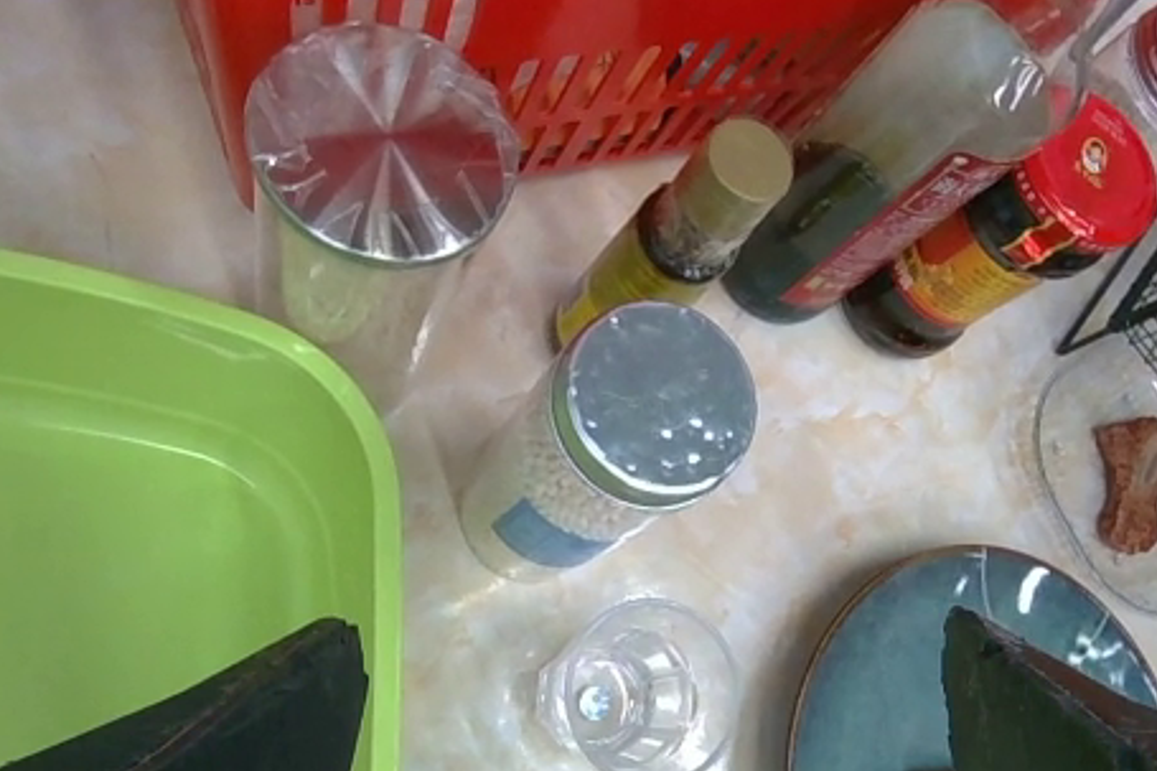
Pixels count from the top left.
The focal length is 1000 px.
Input: What's the minimum gripper opening that fits around the metal lid @ 382,143?
a. 3.1 centimetres b. 1.4 centimetres c. 6.7 centimetres
Output: c.
Input: Compute the depth of the red-lidded jar @ 1076,204 in camera coordinates.
a. 19.2 centimetres b. 36.5 centimetres
Output: b.
Input: The metal lid @ 382,143 or the lime-green tray @ 95,484: which one is nearer the camera?
a. the lime-green tray b. the metal lid
Output: b.
